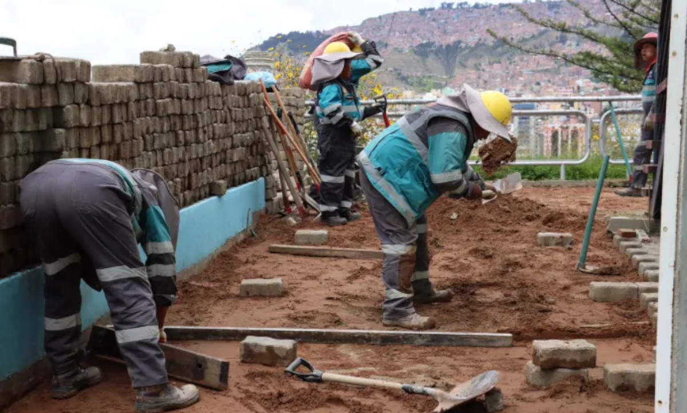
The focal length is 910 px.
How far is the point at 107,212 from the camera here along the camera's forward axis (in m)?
4.60

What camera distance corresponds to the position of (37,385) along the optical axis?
509 centimetres

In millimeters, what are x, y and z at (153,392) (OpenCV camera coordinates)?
(-975, 950, 4652)

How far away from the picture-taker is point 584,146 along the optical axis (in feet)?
49.4

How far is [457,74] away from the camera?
38.2 m

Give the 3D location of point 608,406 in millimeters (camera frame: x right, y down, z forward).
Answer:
(1371, 1035, 4695)

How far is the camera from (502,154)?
6.56 metres

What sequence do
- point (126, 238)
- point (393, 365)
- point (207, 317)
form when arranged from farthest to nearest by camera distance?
1. point (207, 317)
2. point (393, 365)
3. point (126, 238)

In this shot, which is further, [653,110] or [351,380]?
[653,110]

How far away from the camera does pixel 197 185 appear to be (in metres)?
8.75

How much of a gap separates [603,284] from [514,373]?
6.62ft

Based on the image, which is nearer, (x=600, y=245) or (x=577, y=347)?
(x=577, y=347)

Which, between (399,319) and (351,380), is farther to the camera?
(399,319)

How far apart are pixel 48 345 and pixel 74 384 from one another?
0.82ft

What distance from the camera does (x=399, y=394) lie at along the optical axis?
491 cm

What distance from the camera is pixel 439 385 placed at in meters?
4.98

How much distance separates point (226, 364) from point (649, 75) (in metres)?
8.42

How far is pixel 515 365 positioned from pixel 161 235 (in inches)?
89.1

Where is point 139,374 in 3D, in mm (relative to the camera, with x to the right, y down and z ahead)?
(-1031, 850, 4605)

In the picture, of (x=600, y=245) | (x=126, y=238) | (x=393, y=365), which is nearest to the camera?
(x=126, y=238)

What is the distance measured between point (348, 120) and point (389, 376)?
5674 millimetres

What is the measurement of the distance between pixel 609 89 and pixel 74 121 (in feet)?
65.1

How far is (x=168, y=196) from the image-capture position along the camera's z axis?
5.38 m
